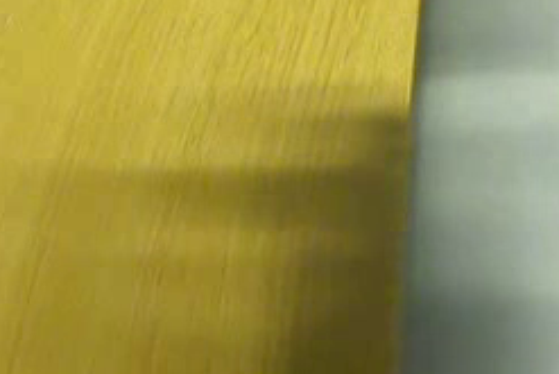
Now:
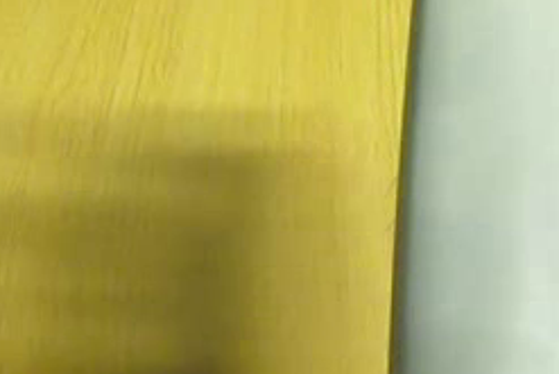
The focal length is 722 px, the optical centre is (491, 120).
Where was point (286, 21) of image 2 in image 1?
out of view
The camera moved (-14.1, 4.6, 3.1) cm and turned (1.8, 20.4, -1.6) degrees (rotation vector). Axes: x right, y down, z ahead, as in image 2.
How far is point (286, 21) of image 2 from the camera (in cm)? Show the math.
Match in image 1: out of view, so can't triangulate
Depth ≈ 36.1 cm
